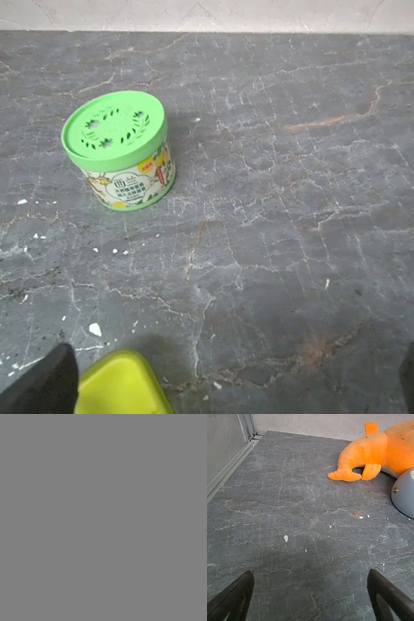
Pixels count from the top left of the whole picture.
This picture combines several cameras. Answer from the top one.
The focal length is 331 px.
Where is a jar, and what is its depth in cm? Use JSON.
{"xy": [119, 151], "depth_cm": 20.8}
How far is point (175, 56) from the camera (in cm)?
38.9
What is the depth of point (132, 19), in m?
0.465
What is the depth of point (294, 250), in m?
0.215
